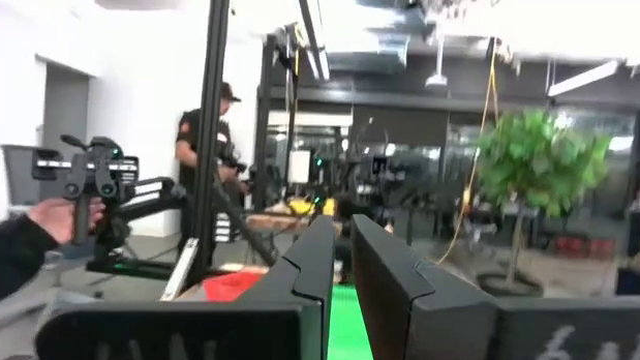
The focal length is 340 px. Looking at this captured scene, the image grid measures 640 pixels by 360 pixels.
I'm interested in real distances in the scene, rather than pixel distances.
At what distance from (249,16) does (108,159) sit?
3.051m

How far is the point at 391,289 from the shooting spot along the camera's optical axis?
0.072m

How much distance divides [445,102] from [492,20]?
3.627 feet

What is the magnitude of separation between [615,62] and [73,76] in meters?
5.904

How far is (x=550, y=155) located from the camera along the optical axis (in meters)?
0.561

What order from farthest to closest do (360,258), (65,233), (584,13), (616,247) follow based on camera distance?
(616,247) > (584,13) > (65,233) > (360,258)

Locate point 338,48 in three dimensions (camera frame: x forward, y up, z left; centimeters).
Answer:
(400.9, 156.5, -22.0)

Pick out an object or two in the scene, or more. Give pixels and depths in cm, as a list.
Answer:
- person (187, 141): 247.6 cm

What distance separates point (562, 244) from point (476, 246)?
1.179m

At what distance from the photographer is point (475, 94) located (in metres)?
4.359

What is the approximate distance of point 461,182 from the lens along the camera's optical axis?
4.395m

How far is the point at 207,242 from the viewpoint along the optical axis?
0.784 metres

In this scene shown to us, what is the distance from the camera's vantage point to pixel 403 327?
6.6cm

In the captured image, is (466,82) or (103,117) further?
(466,82)

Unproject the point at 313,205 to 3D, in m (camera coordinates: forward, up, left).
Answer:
(2.091, -0.155, 0.039)

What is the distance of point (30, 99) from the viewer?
289.5cm

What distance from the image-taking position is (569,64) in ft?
13.720

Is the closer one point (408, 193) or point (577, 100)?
point (408, 193)
